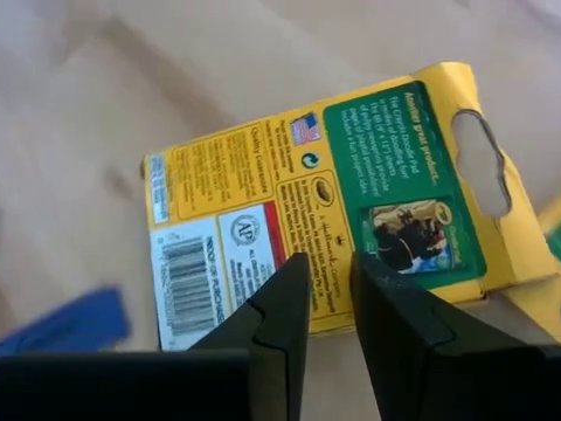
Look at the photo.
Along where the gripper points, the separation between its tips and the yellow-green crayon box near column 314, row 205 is 0.4 in.
